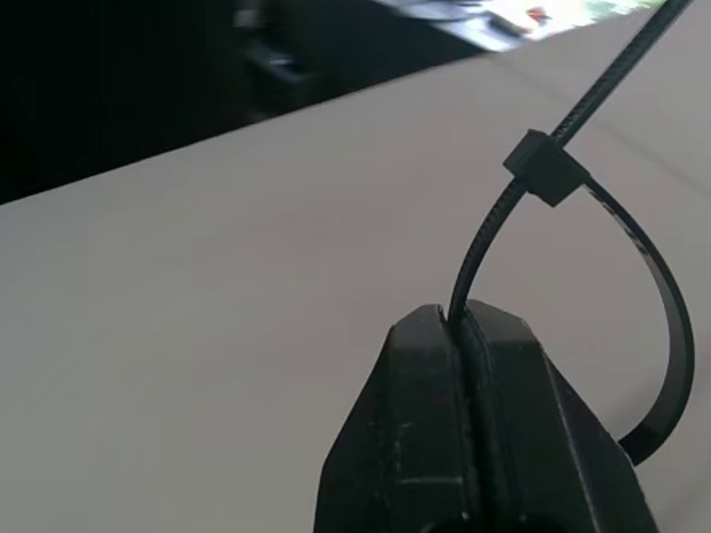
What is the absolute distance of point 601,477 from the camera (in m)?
0.06

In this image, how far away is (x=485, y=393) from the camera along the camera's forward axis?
2.68 inches

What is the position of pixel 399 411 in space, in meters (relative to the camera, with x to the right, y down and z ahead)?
(0.005, 0.015, 0.066)

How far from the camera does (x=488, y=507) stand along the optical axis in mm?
59

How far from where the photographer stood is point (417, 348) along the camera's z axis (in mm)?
77

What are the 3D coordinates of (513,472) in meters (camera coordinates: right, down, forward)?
(0.015, 0.020, 0.059)

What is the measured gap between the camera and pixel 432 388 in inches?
2.72

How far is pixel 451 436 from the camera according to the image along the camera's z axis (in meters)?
0.06

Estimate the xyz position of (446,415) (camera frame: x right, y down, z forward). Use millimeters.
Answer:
(9, 16, 65)

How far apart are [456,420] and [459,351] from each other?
15 mm

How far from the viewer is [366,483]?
0.203 feet

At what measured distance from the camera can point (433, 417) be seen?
0.214ft

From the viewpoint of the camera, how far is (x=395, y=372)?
0.07 m
